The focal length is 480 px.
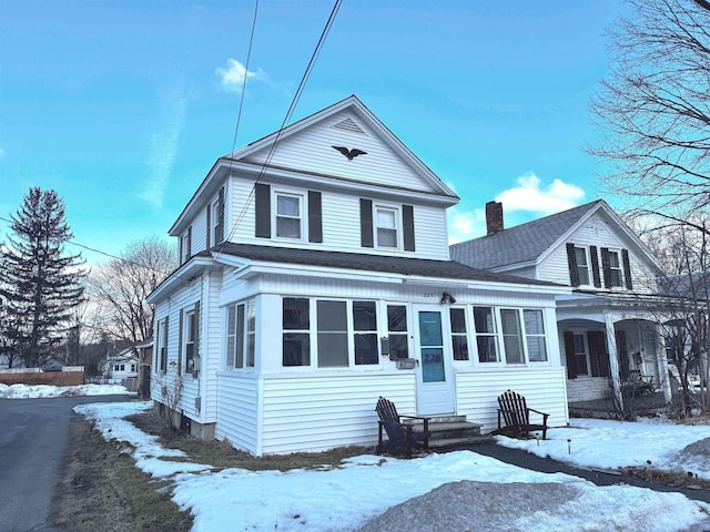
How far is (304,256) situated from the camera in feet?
33.1

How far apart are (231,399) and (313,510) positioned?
16.8ft

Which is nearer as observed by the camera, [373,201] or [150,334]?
[373,201]

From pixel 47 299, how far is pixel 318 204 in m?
37.5

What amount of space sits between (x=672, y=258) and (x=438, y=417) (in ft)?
39.0

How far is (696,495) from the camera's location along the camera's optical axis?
5832 millimetres

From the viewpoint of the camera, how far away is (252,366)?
29.4 ft

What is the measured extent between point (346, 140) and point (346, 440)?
8.37 meters

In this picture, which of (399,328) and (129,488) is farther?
(399,328)

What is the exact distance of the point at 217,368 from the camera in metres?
10.4

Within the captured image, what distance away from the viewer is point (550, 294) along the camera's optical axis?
39.1ft

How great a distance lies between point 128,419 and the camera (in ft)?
51.0

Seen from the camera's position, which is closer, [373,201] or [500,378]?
[500,378]

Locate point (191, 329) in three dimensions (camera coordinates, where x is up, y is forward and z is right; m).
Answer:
(-1.61, 12.20, -4.12)

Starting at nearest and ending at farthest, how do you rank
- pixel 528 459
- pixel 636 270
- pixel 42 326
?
pixel 528 459 → pixel 636 270 → pixel 42 326

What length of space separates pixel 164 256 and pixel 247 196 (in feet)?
112

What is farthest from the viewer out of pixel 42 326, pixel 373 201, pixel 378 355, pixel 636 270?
pixel 42 326

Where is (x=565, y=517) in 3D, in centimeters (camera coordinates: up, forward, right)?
(-235, 453, 197)

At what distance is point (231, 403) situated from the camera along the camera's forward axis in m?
9.56

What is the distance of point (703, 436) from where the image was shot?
29.7 feet

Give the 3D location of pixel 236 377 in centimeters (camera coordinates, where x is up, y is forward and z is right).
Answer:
(-216, 939, -229)

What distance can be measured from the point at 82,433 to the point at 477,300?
1113cm

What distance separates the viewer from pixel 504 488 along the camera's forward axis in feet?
15.9
